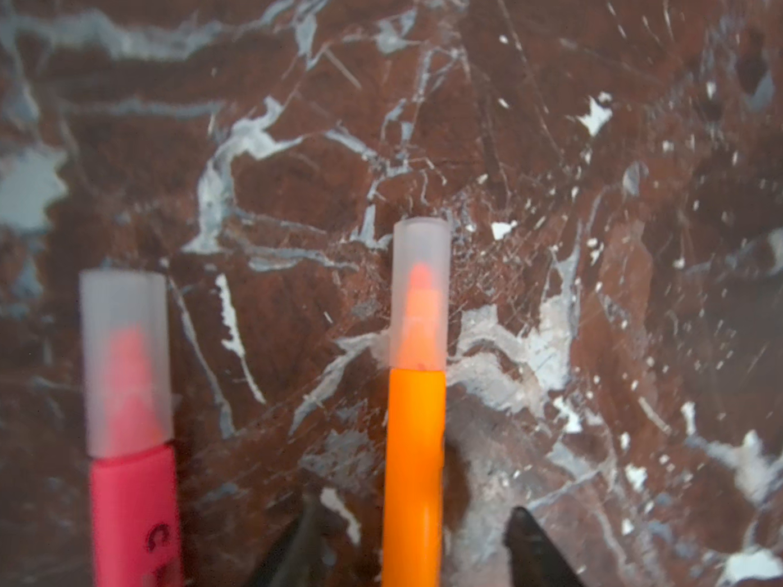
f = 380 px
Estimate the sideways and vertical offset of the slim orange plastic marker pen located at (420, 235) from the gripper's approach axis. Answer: 0.1 in right, then 2.4 in up
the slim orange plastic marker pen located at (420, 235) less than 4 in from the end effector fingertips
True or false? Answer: true
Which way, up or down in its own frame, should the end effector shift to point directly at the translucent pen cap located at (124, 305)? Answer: up
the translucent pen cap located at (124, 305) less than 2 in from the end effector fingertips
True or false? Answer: false
